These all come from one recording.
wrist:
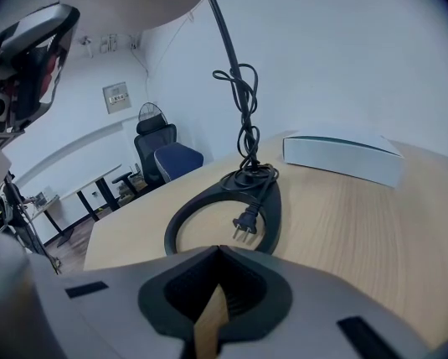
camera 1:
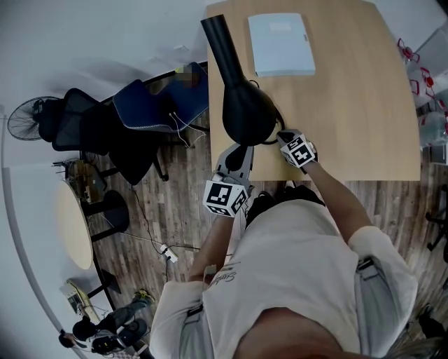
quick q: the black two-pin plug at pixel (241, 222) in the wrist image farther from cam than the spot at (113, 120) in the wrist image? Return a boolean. False
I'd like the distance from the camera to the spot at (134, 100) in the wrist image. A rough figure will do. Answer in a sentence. The camera is 1.9 m from the spot at (134, 100) in the wrist image.
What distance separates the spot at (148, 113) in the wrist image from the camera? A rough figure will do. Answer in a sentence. The depth is 1.8 m.
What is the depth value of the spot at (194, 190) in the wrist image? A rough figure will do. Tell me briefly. 0.3 m or so.
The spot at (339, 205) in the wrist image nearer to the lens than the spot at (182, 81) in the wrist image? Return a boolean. True
